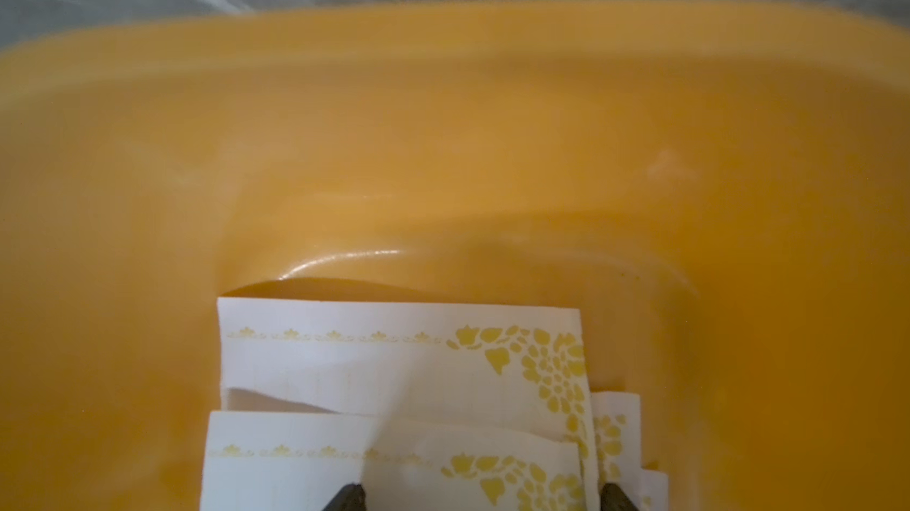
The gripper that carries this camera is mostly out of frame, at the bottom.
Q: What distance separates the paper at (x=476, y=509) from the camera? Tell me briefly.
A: 9.4 centimetres or so.
